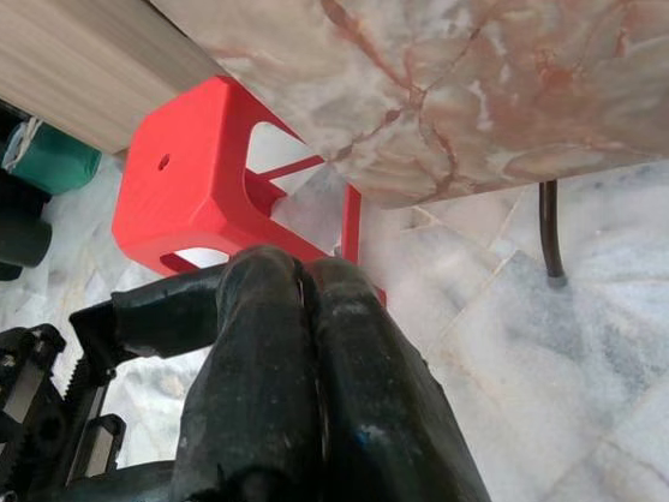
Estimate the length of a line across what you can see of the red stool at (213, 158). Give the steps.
Actual size ≈ 28.9 cm
Edges: (206, 80), (223, 252)
Size in pixels = √((223 − 206)² + (252 − 80)²) = 173 px
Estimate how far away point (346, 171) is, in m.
0.637
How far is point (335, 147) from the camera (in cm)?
58.5
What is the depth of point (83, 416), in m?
0.166
